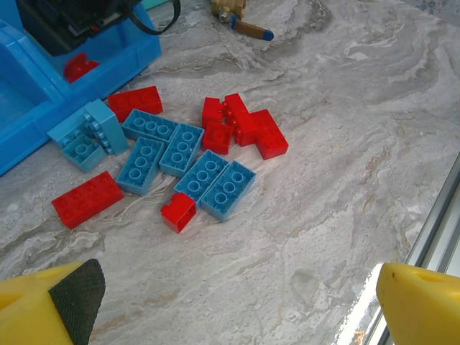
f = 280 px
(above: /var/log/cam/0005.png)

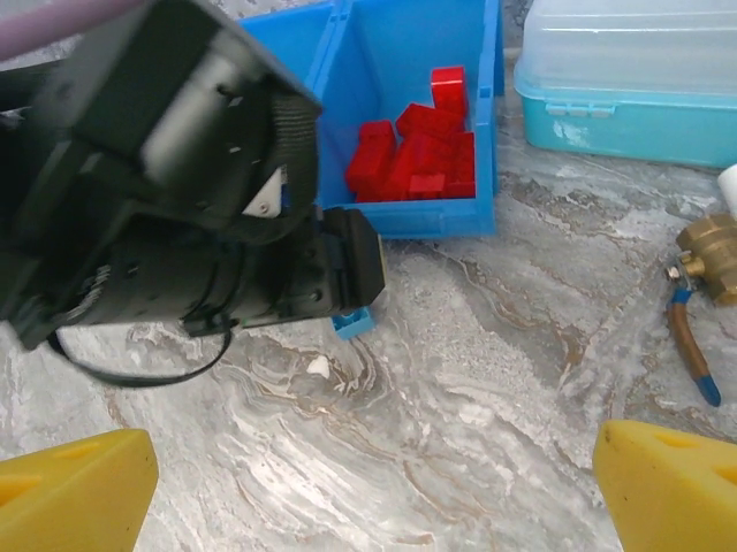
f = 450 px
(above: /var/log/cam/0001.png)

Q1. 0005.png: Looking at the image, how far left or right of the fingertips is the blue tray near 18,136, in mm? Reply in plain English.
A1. About 231 mm to the left, I think.

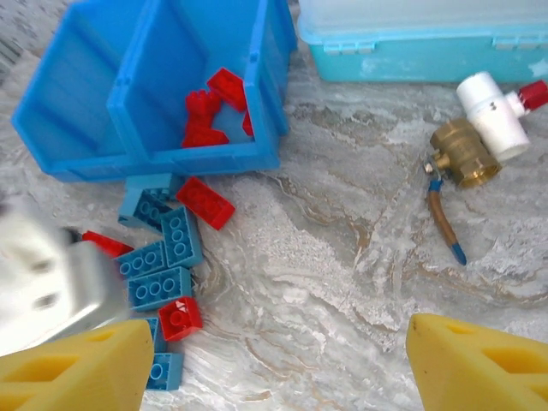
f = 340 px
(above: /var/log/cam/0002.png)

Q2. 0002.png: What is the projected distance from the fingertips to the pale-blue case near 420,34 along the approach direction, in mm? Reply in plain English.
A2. 274 mm.

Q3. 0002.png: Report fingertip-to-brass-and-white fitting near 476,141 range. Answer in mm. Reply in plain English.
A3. roughly 280 mm

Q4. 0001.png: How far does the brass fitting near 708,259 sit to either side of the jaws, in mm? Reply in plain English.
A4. Looks like 230 mm to the right.

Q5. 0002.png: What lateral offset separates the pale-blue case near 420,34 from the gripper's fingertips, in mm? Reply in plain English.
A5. Roughly 135 mm to the right.

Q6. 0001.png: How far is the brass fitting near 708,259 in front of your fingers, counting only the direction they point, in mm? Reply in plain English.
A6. Close to 208 mm.

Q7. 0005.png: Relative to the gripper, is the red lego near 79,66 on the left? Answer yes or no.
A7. yes

